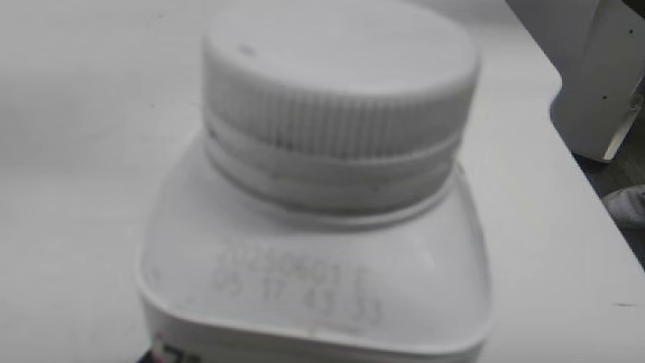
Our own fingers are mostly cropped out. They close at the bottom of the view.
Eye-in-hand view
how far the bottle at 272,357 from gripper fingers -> Approx. 2 inches.
